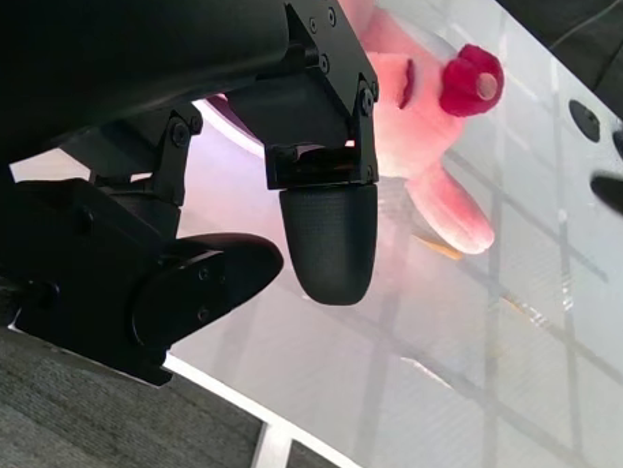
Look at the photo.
- I need to know if the spot at <619, 429> is closer than 7.2 in to the camera.
- no
- Straight-line distance, the spot at <341, 238> to the spot at <619, 429> in inches? Reply in plain English.
- I get 15.9 in.
- Which is closest to the camera between the spot at <269, 438> and the spot at <341, 238>? Reply in plain English.
- The nearer one is the spot at <341, 238>.
